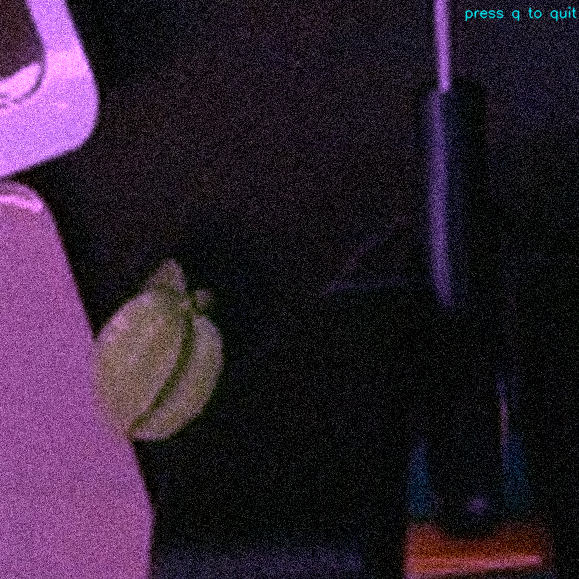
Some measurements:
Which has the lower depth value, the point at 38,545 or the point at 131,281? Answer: the point at 131,281
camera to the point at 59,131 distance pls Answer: 30.9 cm
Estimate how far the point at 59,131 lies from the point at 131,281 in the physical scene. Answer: 7.4 cm
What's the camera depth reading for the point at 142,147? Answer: 34.1 cm
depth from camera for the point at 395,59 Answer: 29.8 cm
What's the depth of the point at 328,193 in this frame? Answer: 32.6 cm
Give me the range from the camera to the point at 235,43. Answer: 31.3 cm
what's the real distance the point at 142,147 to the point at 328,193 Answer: 7.8 cm
